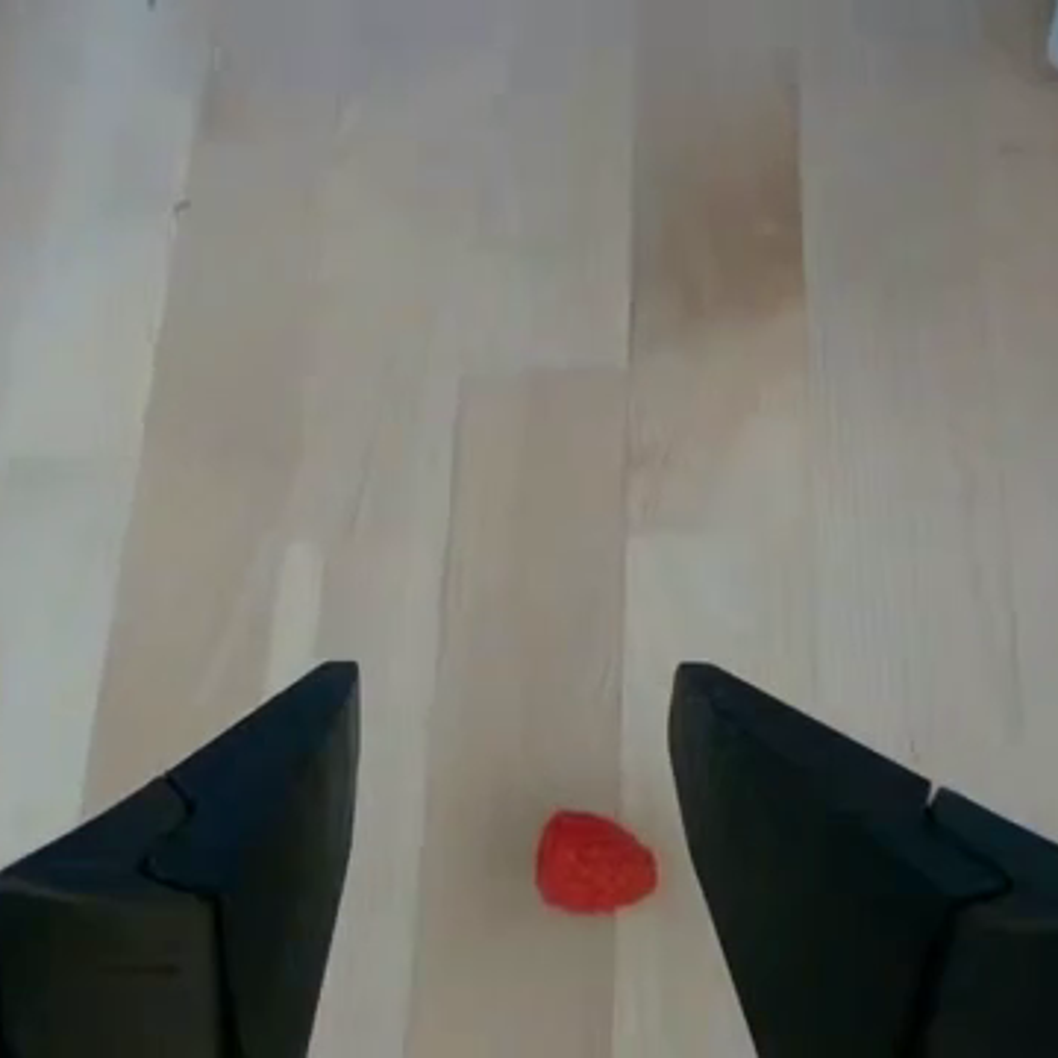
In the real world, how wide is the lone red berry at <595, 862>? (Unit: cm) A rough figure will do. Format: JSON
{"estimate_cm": 3}
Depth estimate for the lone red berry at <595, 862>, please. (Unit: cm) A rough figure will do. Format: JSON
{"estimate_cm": 21}
